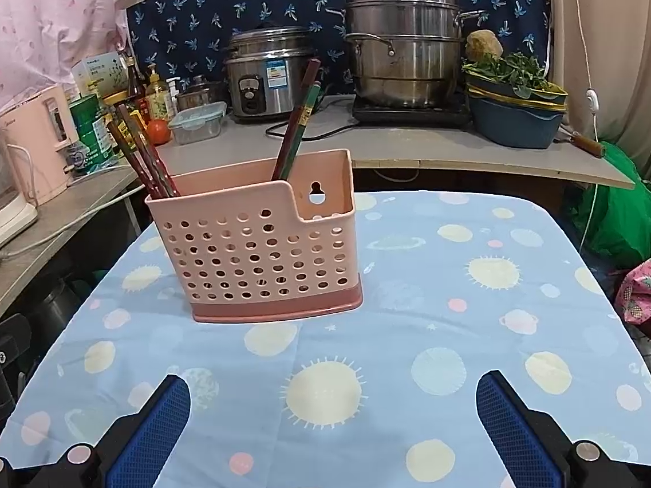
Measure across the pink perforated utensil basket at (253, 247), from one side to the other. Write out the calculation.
Real size ≈ 15.8 cm
Edge pixels: (245, 162), (268, 320)
Size in pixels = sqrt((268 - 245)^2 + (320 - 162)^2) = 160 px
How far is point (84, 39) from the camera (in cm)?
73.1
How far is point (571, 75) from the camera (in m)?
0.754
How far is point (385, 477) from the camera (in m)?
0.219
